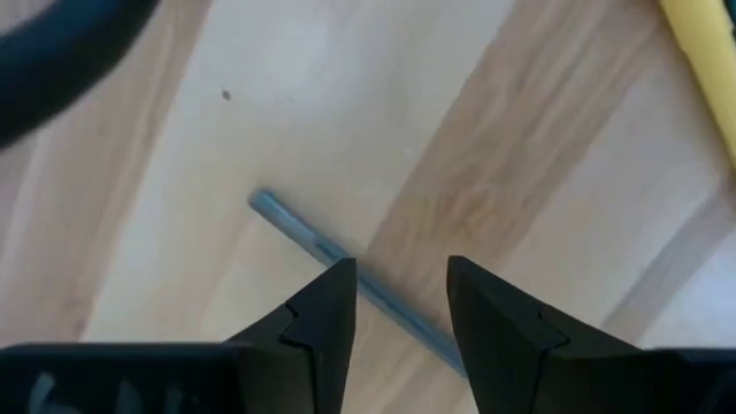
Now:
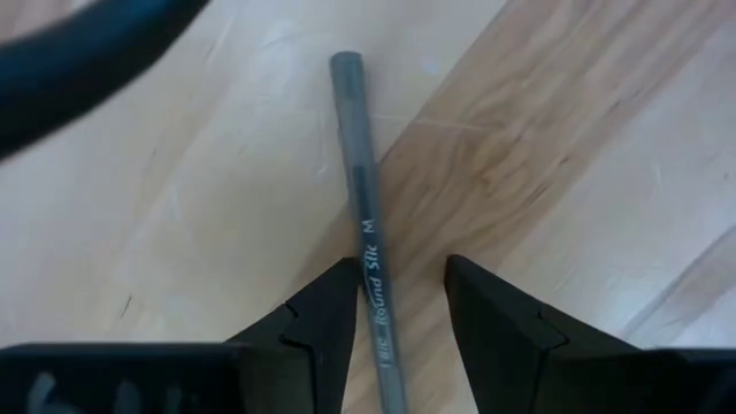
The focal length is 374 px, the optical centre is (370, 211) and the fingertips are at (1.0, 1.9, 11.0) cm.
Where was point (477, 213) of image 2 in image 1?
[464, 249]
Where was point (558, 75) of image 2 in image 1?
[509, 140]
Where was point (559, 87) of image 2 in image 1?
[510, 151]
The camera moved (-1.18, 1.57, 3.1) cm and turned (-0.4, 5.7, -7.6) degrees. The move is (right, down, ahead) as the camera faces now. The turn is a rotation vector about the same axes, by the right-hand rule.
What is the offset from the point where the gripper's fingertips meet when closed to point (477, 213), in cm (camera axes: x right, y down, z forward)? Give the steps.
Match in image 1: (464, 249)
Lens distortion: small
Without the rotation = (464, 249) rotated by (0.4, -5.7, 7.6) degrees = (420, 255)
Parallax in x = 420 - 477 = -57 px
Pixels from centre = 420 - 370 = 50 px
Depth = (focal length * move right - pixels from centre * move ahead) / parallax = (374 * (-1.18) - 50 * 3.1) / (-57) = (-441.32 - 155) / (-57) = -596.32 / (-57) = 10.5 cm
Right of the camera = (x - centre x) * depth / focal length = (477 - 370) * 10.5 / 374 = 3.0 cm
Down from the camera = (y - centre y) * depth / focal length = (213 - 211) * 10.5 / 374 = 0.1 cm
Offset = (right, down, depth) - fingertips = (3.0, 0.1, 10.5) - (1.0, 1.9, 11.0) = (2.0, -1.8, -0.5) cm
If I closed now, would that point be between the fingertips? no
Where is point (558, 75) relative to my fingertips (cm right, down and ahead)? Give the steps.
Match in image 1: (509, 140)
Lens distortion: small
Without the rotation = (509, 140) rotated by (0.4, -5.7, 7.6) degrees = (476, 156)
Parallax in x = 476 - 558 = -82 px
Pixels from centre = 476 - 370 = 106 px
Depth = (focal length * move right - pixels from centre * move ahead) / parallax = (374 * (-1.18) - 106 * 3.1) / (-82) = (-441.32 - 328.6) / (-82) = -769.92 / (-82) = 9.4 cm
Right of the camera = (x - centre x) * depth / focal length = (558 - 370) * 9.4 / 374 = 4.7 cm
Down from the camera = (y - centre y) * depth / focal length = (75 - 211) * 9.4 / 374 = -3.4 cm
Offset = (right, down, depth) - fingertips = (4.7, -3.4, 9.4) - (1.0, 1.9, 11.0) = (3.7, -5.3, -1.6) cm
If I closed now, would that point be between the fingertips? no
